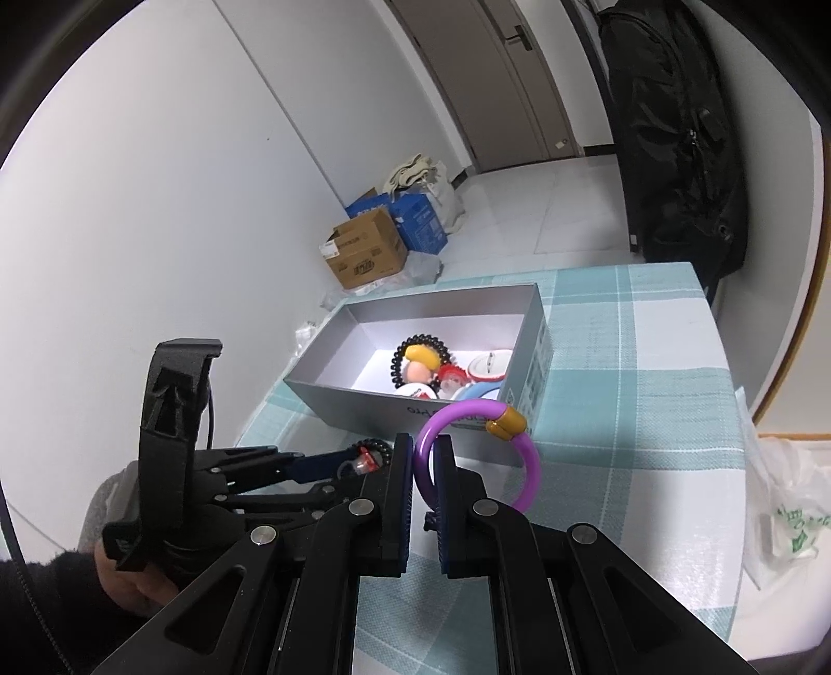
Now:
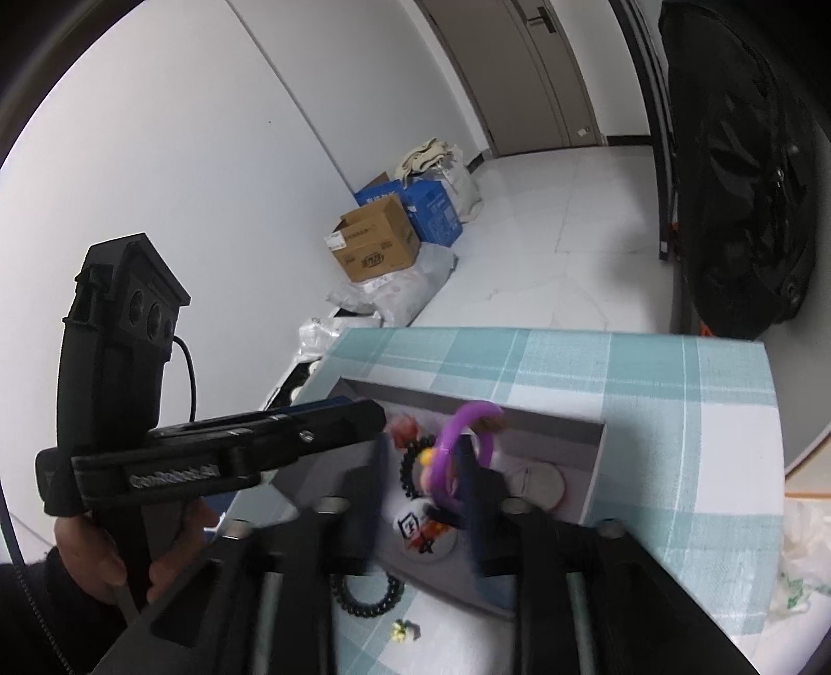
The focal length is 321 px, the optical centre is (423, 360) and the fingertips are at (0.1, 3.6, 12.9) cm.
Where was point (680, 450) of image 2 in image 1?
[617, 331]
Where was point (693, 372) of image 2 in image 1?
[625, 283]
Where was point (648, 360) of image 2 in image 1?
[587, 281]
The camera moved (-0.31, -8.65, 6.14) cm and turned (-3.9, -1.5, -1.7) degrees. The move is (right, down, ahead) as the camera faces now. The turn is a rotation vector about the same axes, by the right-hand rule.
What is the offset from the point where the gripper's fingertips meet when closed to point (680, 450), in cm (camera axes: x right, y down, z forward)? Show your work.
In image 1: (617, 331)
Lens distortion: too large to triangulate
Depth by eye ≈ 14.3 cm
Right of the camera ≈ 15.7 cm
Down from the camera ≈ 5.5 cm
From the fingertips = (right, down, depth) - fingertips = (15.7, 5.5, 14.3) - (0.1, 3.6, 12.9) = (15.6, 1.9, 1.4) cm
If I closed now, would that point be between the fingertips? no
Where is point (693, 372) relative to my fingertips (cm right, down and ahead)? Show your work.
In image 1: (625, 283)
Lens distortion: too large to triangulate
Depth by eye ≈ 16.7 cm
Right of the camera ≈ 19.1 cm
Down from the camera ≈ 0.9 cm
From the fingertips = (right, down, depth) - fingertips = (19.1, 0.9, 16.7) - (0.1, 3.6, 12.9) = (19.0, -2.7, 3.8) cm
If I closed now, would that point be between the fingertips? no
